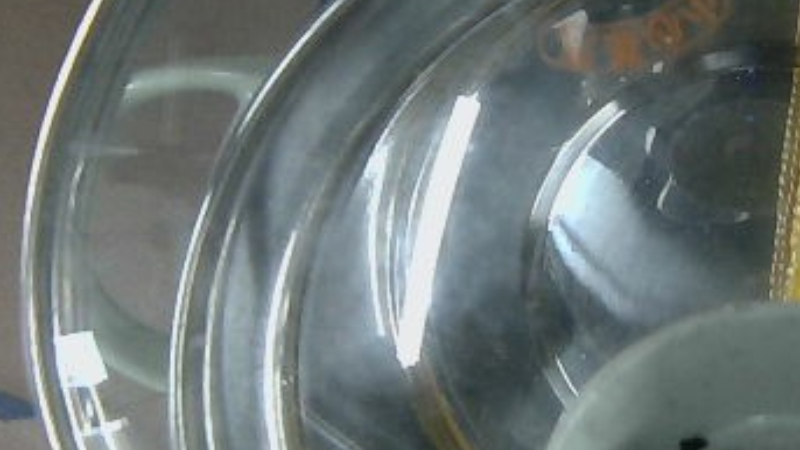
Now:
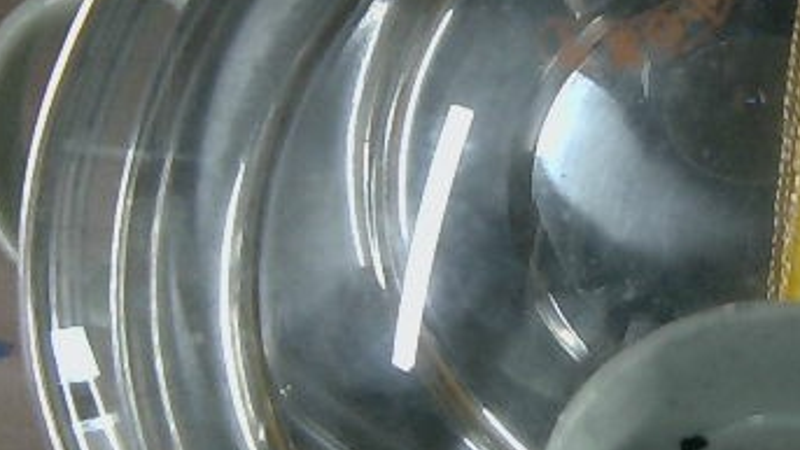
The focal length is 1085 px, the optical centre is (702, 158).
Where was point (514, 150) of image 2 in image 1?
[528, 222]
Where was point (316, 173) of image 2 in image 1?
[352, 245]
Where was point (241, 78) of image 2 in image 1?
[297, 159]
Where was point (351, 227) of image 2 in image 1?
[379, 295]
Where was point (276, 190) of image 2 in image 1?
[320, 260]
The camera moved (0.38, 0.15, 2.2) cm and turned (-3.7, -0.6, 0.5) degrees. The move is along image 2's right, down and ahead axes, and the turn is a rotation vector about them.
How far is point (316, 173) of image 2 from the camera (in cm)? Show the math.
Match in image 1: (352, 245)
Lens distortion: small
Corrected for the turn = (352, 245) rotated by (3.7, 0.6, -0.5) degrees = (366, 178)
Disparity in x = 366 − 316 = 50 px
Pixels from centre = 366 − 702 = -336 px
Depth = (focal length × move right − pixels from centre × move ahead) ÷ disparity = (1085 × 0.38 − (-336) × 2.2) ÷ 50 = (412.3 − (-739.2)) ÷ 50 = 1151.5 ÷ 50 = 23.0 cm
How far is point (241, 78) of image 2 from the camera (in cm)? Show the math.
Match in image 1: (297, 159)
Lens distortion: small
Corrected for the turn = (297, 159) rotated by (3.7, 0.6, -0.5) degrees = (309, 92)
Disparity in x = 309 − 241 = 68 px
Pixels from centre = 309 − 702 = -393 px
Depth = (focal length × move right − pixels from centre × move ahead) ÷ disparity = (1085 × 0.38 − (-393) × 2.2) ÷ 68 = (412.3 − (-864.6)) ÷ 68 = 1276.9 ÷ 68 = 18.8 cm
